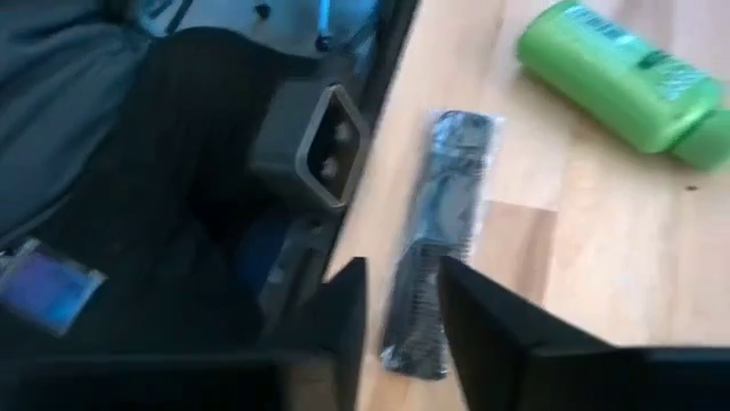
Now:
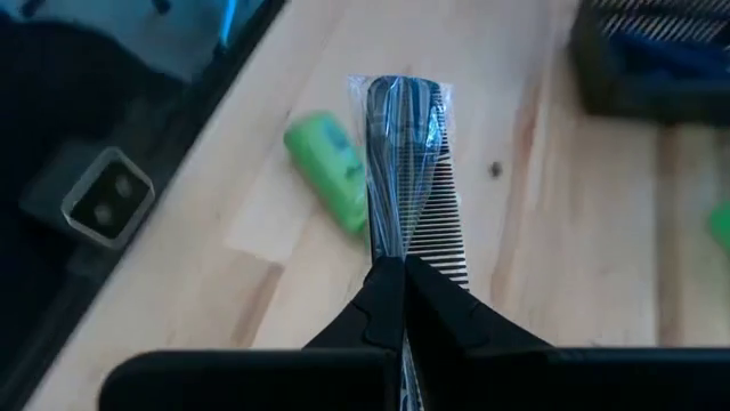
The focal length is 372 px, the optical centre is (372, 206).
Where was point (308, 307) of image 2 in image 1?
[610, 262]
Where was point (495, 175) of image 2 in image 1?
out of view
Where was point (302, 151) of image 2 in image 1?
[550, 54]
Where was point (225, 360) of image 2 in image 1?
on the gripper
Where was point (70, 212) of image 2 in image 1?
[304, 164]
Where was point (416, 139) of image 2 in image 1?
out of view
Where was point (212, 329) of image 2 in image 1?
hidden
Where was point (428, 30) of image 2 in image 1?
out of view
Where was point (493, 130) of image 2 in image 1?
out of view
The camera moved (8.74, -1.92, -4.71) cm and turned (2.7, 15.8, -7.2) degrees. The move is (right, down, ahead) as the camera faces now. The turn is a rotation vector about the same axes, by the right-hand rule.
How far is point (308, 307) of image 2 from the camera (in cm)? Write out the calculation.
Same point in image 1: (610, 262)
Lens distortion: small
Without the rotation = (610, 262) rotated by (-2.7, -15.8, 7.2) degrees = (477, 293)
Parallax in x = 477 − 308 = 169 px
Pixels from centre = 477 − 372 = 105 px
Depth = (focal length × move right − pixels from centre × move ahead) ÷ parallax = (372 × 8.74 − 105 × (-4.71)) ÷ 169 = (3251.28 − (-494.55)) ÷ 169 = 3745.83 ÷ 169 = 22.2 cm
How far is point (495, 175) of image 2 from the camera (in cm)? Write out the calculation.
Same point in image 1: out of view, so can't triangulate
Depth ≈ 26.9 cm
